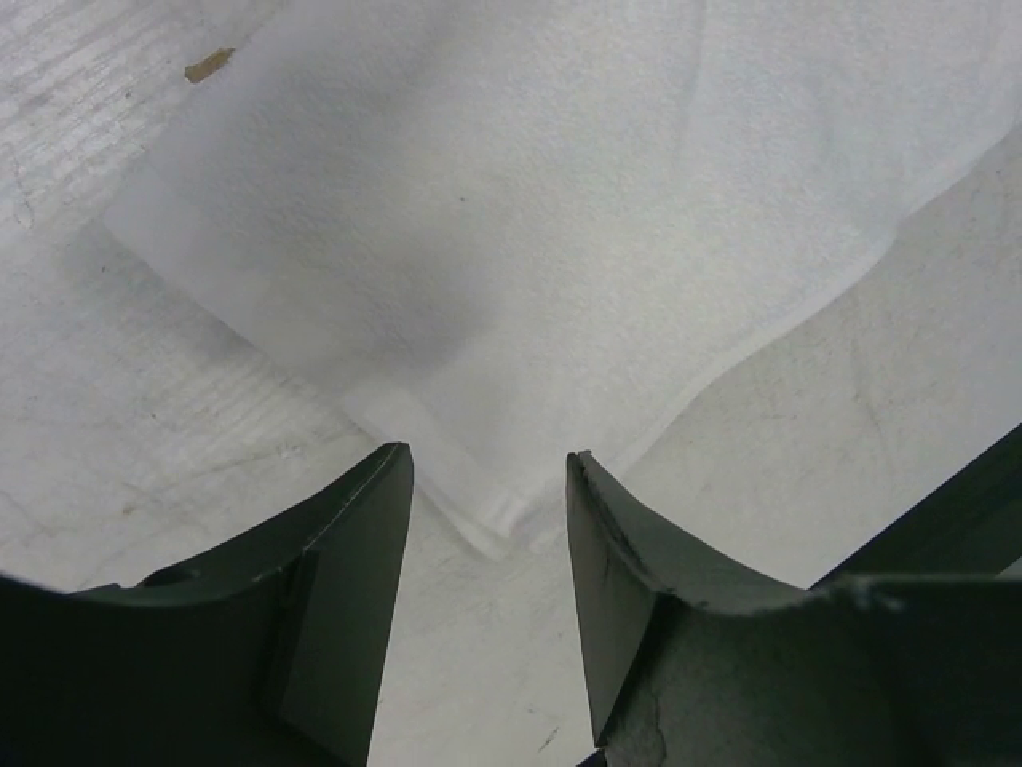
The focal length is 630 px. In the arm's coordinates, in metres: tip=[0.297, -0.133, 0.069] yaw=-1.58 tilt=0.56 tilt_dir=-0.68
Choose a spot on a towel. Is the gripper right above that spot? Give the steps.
Towel: at (508, 222)
Going straight down, the gripper lands at: (429, 370)
Gap right in the image ≈ 0.027 m
Gap up in the image ≈ 0.044 m
Image right, in the arm's axes = (cos(yaw), sin(yaw)) = (cos(-1.58), sin(-1.58)) = (-0.009, -1.000)
Image up, in the arm's axes = (-sin(yaw), cos(yaw)) = (1.000, -0.009)
Move = gap right × image right + gap up × image up = 0.027 × (-0.009, -1.000) + 0.044 × (1.000, -0.009) = (0.044, -0.027) m
New position = tip + move = (0.297, -0.133) + (0.044, -0.027) = (0.341, -0.160) m
Length of the move = √(0.044² + (-0.027)²) = 0.052 m
Lined up (within 0.02 m)? 0.052 ≥ 0.02, so no
